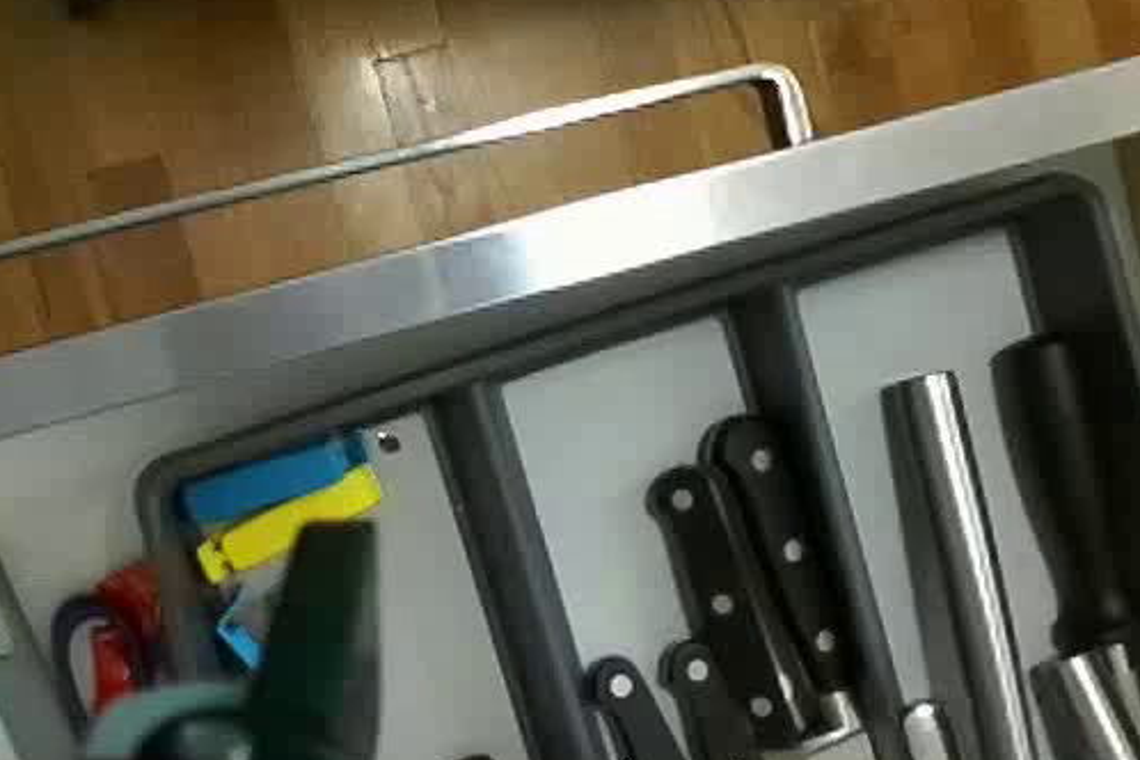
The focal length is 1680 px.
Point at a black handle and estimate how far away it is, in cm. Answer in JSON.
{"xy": [1045, 397], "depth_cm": 58.2}
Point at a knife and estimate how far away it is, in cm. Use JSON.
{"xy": [687, 665], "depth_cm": 58.2}
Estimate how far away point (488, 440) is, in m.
0.554
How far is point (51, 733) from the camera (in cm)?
56.1
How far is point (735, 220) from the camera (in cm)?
44.5
